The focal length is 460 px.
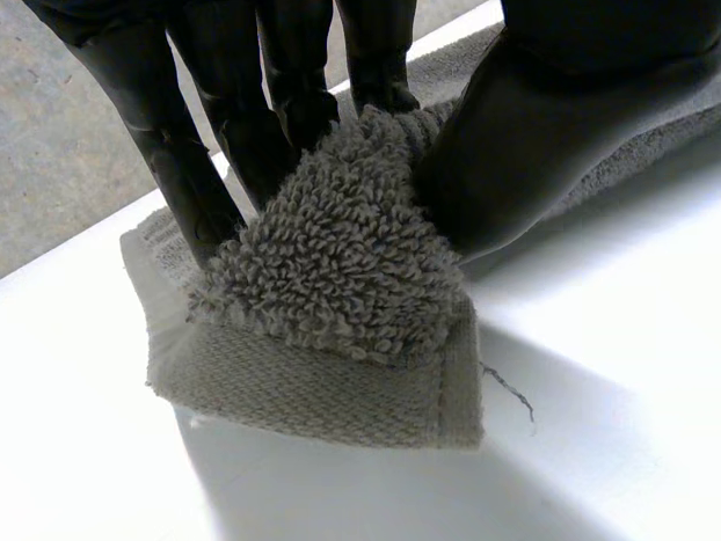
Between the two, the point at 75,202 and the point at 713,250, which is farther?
the point at 75,202

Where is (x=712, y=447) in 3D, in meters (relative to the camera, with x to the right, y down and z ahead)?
(0.148, 0.075, 0.189)

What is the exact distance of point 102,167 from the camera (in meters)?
0.56

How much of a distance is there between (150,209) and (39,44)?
20.8 centimetres

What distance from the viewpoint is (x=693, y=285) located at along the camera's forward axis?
24.8cm

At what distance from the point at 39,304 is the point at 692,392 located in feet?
1.66

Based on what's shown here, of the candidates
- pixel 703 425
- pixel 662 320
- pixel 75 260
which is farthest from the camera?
pixel 75 260

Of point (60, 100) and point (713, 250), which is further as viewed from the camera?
point (60, 100)

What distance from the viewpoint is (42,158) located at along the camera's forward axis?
0.52 meters

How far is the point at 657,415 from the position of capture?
205 mm

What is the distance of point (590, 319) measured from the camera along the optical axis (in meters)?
0.25

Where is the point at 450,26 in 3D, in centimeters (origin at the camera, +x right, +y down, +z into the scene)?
(14.3, -39.0, 72.1)

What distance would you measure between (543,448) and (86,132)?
582mm

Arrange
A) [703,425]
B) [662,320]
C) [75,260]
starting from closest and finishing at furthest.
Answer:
[703,425]
[662,320]
[75,260]

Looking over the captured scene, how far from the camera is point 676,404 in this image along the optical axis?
20.6 cm

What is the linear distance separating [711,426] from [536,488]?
3.15 inches

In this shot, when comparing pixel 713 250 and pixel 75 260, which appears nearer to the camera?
pixel 713 250

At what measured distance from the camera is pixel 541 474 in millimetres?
200

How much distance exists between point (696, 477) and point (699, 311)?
9.2 centimetres

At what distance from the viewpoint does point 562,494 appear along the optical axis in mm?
192

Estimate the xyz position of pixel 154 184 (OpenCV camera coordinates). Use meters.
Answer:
(-0.267, -0.112, 0.589)

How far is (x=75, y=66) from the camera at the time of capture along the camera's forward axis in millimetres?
517

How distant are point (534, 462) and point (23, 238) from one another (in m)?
0.59
